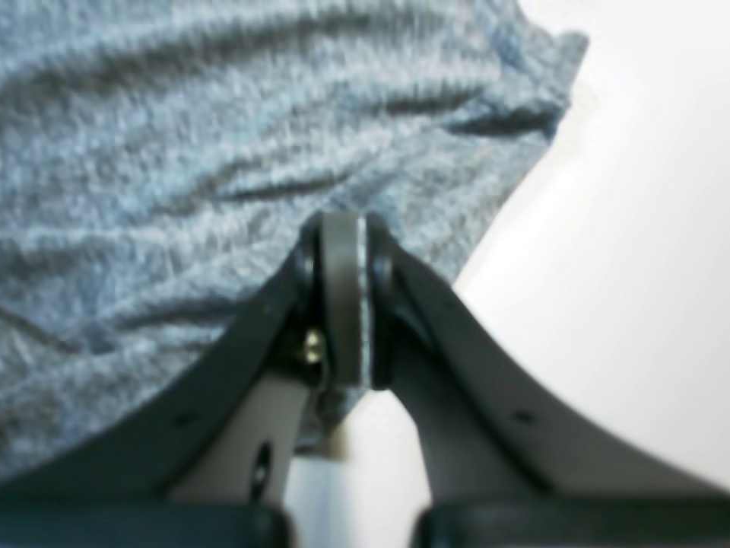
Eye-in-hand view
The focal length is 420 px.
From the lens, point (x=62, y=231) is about 0.129 m away.
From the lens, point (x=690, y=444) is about 0.175 m away.
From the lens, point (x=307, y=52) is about 0.146 m away.
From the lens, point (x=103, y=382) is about 0.121 m away.
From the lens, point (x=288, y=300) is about 0.086 m away.
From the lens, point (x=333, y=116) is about 0.146 m away.
